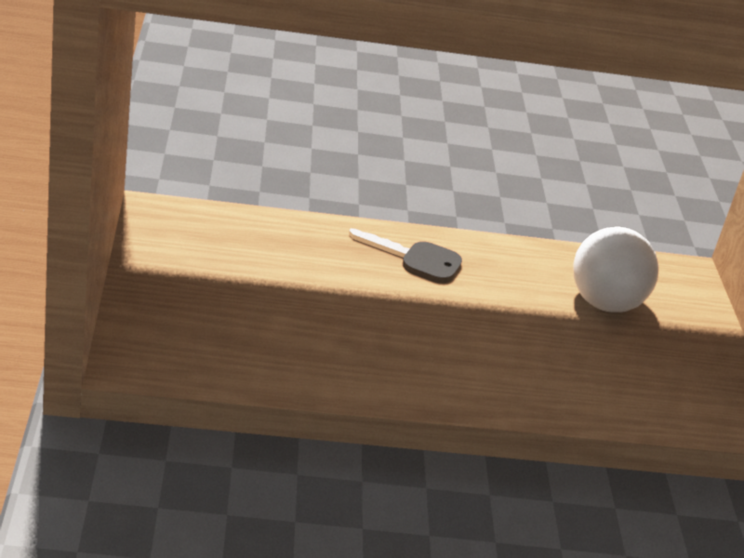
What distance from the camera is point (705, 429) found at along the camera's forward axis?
0.604 metres

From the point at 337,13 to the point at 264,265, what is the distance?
0.207 meters

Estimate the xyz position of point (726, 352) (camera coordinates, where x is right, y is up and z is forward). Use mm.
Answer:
(170, -35, 655)

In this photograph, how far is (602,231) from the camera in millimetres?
657

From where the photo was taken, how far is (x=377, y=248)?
68.0 centimetres

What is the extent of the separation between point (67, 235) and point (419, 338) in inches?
7.08

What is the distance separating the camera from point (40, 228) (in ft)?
6.696

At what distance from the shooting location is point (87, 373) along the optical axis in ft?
1.868

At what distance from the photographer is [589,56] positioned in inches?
18.95

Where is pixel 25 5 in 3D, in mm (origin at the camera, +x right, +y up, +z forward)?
(-668, 528, 2639)

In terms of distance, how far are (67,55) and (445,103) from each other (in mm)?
410

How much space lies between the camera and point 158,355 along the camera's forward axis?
0.586 meters

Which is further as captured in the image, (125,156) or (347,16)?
(125,156)

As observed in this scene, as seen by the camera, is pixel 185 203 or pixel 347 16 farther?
pixel 185 203

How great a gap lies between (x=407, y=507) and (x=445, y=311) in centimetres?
12.0

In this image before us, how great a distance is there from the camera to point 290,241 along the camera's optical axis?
673 millimetres

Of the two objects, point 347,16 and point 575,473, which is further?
point 575,473
